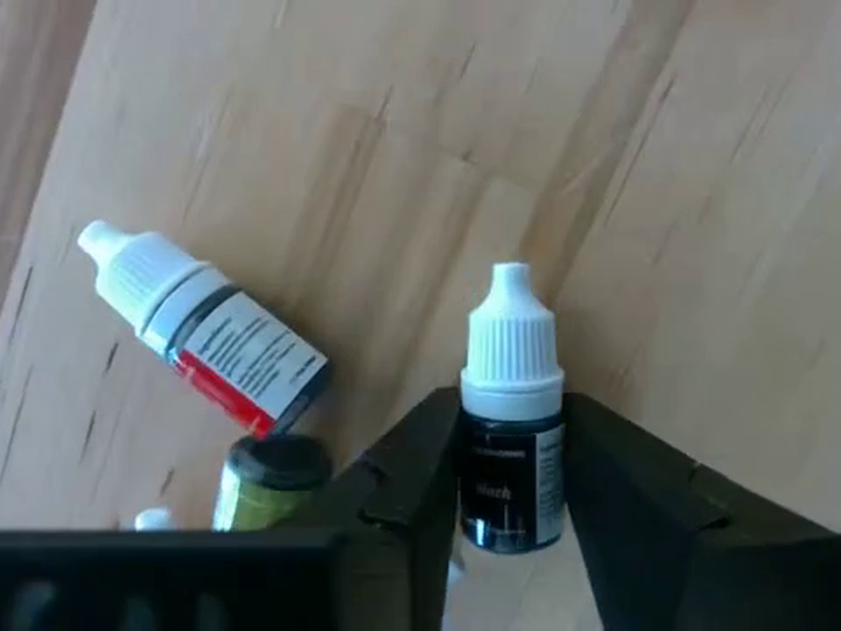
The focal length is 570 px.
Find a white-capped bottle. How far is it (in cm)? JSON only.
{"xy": [235, 351], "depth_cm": 8.8}
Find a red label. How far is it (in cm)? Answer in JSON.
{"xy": [207, 382], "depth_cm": 8.8}
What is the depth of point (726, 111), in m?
0.10
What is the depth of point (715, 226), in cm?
10.0
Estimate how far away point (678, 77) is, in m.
0.10
